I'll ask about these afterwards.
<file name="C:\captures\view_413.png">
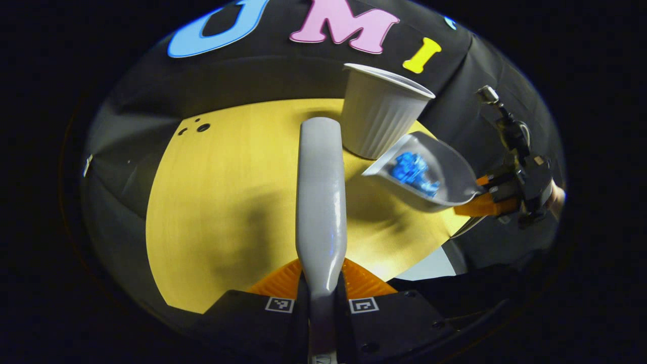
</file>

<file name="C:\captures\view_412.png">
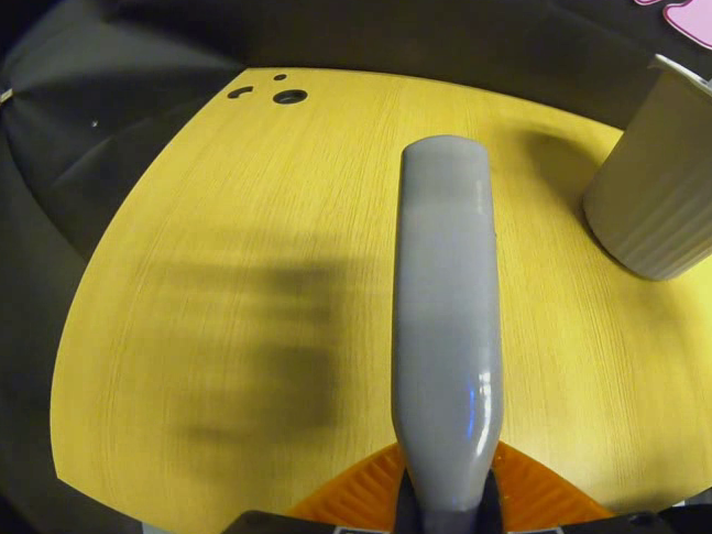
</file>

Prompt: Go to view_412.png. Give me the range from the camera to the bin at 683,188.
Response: ~20.7 cm.

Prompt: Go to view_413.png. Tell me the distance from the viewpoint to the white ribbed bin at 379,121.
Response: ~29.4 cm.

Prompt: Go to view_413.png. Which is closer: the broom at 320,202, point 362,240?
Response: The broom at 320,202.

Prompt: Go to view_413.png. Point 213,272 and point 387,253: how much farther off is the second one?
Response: ~7.1 cm.

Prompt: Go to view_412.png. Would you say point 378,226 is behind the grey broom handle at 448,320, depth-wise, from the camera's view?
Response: Yes.

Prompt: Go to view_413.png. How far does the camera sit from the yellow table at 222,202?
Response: ~27.2 cm.

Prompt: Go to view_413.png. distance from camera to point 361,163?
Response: ~38.8 cm.

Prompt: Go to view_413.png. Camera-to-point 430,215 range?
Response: ~32.4 cm.

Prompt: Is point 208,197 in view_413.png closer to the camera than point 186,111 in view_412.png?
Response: Yes.

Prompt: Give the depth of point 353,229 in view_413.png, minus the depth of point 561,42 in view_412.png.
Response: -9.6 cm.

